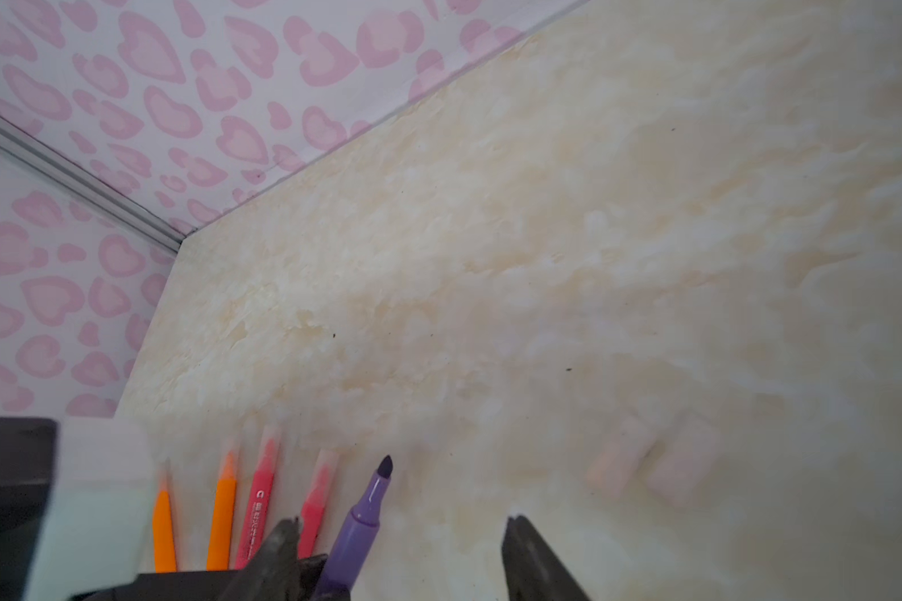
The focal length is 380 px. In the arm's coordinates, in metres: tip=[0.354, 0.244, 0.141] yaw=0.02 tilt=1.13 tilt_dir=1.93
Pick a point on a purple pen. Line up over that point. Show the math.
Purple pen: at (354, 541)
Spot straight below the gripper: (551, 555)
Offset right in the image ≈ -0.063 m
Offset up in the image ≈ 0.005 m
Image right, in the arm's axes = (cos(yaw), sin(yaw)) = (cos(0.02), sin(0.02)) = (1.000, 0.020)
Image up, in the arm's axes = (-sin(yaw), cos(yaw)) = (-0.020, 1.000)
Move = offset right · image right + offset up · image up = -0.063 · (1.000, 0.020) + 0.005 · (-0.020, 1.000) = (-0.063, 0.004) m
New position = tip + move = (0.354, 0.244) + (-0.063, 0.004) = (0.291, 0.248) m
Length of the move = √((-0.063)² + 0.004²) = 0.063 m
Lined up already (within 0.02 m)? 0.063 ≥ 0.02, so no
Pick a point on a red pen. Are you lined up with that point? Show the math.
Red pen: at (251, 534)
Spot straight below the gripper: (551, 555)
Offset right in the image ≈ -0.221 m
Offset up in the image ≈ 0.018 m
Image right, in the arm's axes = (cos(yaw), sin(yaw)) = (cos(0.02), sin(0.02)) = (1.000, 0.020)
Image up, in the arm's axes = (-sin(yaw), cos(yaw)) = (-0.020, 1.000)
Move = offset right · image right + offset up · image up = -0.221 · (1.000, 0.020) + 0.018 · (-0.020, 1.000) = (-0.221, 0.014) m
New position = tip + move = (0.354, 0.244) + (-0.221, 0.014) = (0.133, 0.258) m
Length of the move = √((-0.221)² + 0.014²) = 0.221 m
Lined up (within 0.02 m)? 0.221 ≥ 0.02, so no
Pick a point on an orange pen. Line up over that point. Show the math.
Orange pen: at (217, 553)
Spot straight below the gripper: (551, 555)
Offset right in the image ≈ -0.257 m
Offset up in the image ≈ 0.008 m
Image right, in the arm's axes = (cos(yaw), sin(yaw)) = (cos(0.02), sin(0.02)) = (1.000, 0.020)
Image up, in the arm's axes = (-sin(yaw), cos(yaw)) = (-0.020, 1.000)
Move = offset right · image right + offset up · image up = -0.257 · (1.000, 0.020) + 0.008 · (-0.020, 1.000) = (-0.257, 0.003) m
New position = tip + move = (0.354, 0.244) + (-0.257, 0.003) = (0.097, 0.247) m
Length of the move = √((-0.257)² + 0.003²) = 0.257 m
Lined up already (within 0.02 m)? 0.257 ≥ 0.02, so no
